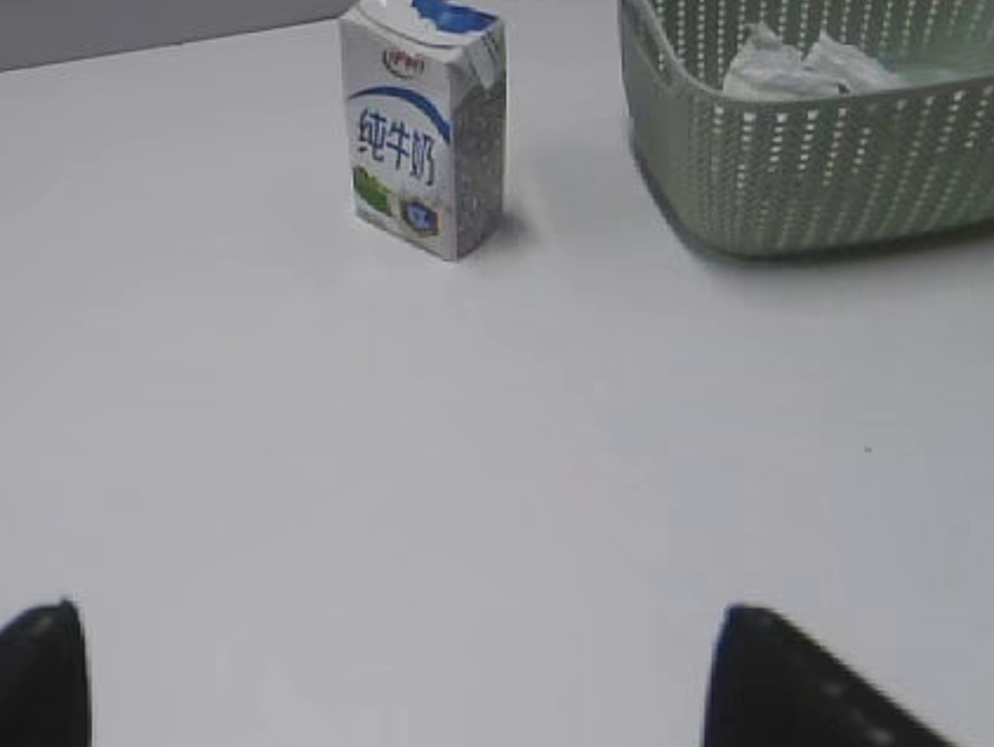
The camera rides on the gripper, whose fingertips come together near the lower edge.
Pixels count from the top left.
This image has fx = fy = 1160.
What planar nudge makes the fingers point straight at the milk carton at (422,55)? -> right by 1.7 centimeters, then up by 3.1 centimeters
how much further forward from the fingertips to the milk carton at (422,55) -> 37.5 centimeters
